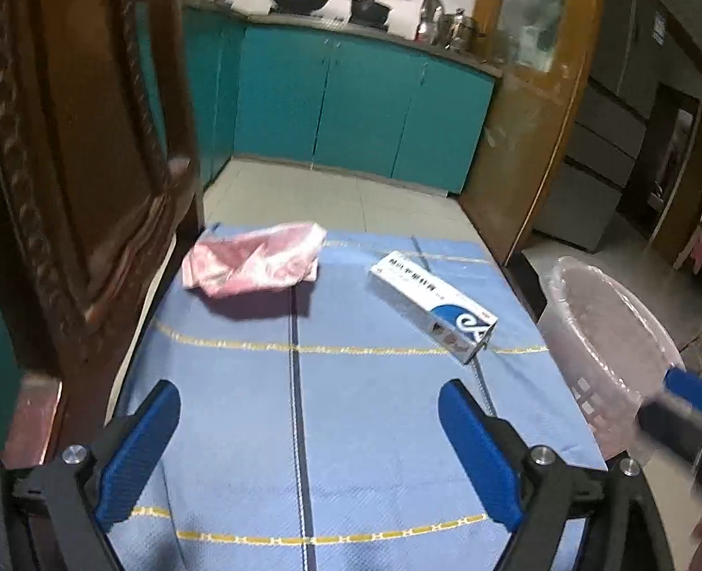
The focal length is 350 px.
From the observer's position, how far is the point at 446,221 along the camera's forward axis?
1639 mm

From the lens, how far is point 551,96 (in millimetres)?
1104

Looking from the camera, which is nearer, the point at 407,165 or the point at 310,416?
the point at 310,416

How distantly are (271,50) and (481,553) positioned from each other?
5.868 ft

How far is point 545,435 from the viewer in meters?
0.271

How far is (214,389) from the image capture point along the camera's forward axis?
259 mm

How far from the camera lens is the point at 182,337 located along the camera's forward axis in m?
0.284

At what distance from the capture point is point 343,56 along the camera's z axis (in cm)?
138.0

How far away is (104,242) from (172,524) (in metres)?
0.182

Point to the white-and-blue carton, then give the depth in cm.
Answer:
[435, 310], 32.5 cm

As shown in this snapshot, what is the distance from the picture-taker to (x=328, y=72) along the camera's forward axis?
4.702 ft

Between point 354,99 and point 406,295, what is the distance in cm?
148.8

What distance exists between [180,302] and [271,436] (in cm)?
15.5

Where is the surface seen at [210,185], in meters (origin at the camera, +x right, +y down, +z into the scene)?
(-0.606, -0.443, 1.394)

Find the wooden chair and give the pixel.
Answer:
(56, 152)

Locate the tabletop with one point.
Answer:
[378, 435]

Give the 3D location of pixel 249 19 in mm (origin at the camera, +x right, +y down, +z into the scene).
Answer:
(-422, -1234, 1211)

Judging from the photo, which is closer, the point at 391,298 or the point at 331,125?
the point at 391,298

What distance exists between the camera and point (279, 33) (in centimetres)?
127.8

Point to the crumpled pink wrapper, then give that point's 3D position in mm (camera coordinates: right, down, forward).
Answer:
(257,259), at (-83, -23, 299)

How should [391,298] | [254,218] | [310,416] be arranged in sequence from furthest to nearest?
[254,218], [391,298], [310,416]
